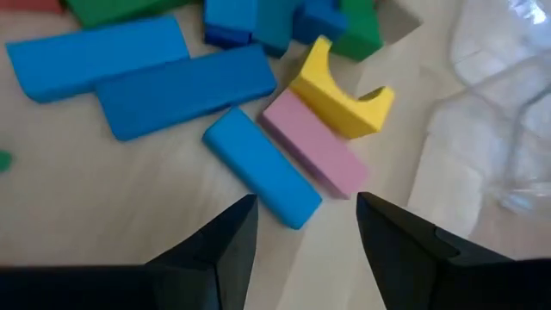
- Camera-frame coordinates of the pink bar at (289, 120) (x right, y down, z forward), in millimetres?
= 7, -20, 164
